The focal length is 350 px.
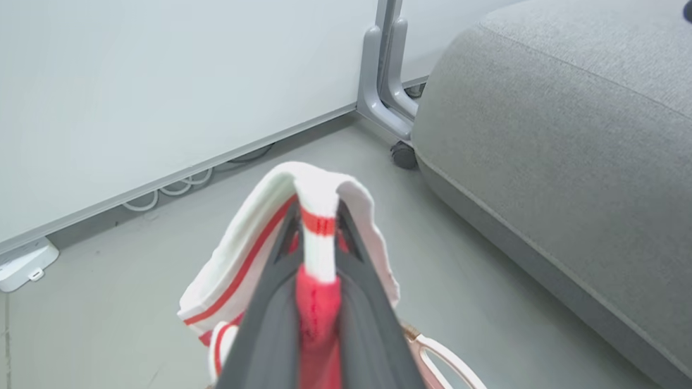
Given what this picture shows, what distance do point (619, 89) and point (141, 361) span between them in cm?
64.3

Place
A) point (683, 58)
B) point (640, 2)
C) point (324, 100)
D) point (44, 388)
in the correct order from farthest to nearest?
1. point (324, 100)
2. point (640, 2)
3. point (44, 388)
4. point (683, 58)

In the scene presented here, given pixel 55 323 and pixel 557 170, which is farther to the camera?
pixel 55 323

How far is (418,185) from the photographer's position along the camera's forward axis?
0.710 metres

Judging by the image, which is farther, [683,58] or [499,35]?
[499,35]

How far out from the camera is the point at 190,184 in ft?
2.168

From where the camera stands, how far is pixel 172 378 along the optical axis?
1.426 ft

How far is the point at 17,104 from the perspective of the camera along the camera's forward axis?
1.232 feet

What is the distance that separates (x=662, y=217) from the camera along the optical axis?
13.22 inches

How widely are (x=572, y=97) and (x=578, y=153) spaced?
0.061 m

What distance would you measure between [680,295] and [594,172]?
0.142 metres

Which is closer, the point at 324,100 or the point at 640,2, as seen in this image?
the point at 640,2

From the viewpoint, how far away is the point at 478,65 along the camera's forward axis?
0.452 metres

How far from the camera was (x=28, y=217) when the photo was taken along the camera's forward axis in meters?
0.462

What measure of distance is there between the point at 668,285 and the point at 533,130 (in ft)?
0.669

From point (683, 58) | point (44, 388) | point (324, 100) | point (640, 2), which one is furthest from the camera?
point (324, 100)

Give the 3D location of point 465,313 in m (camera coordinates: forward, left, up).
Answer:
(0.528, -0.176, -0.177)

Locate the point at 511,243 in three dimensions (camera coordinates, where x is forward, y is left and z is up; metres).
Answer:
(0.510, -0.237, -0.070)

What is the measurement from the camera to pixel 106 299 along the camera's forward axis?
49.9 cm

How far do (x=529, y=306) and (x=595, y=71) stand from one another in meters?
0.347

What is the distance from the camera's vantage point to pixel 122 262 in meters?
0.543

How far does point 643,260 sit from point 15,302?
0.815m

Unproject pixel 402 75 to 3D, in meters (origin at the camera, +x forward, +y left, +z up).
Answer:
(0.828, -0.133, 0.287)
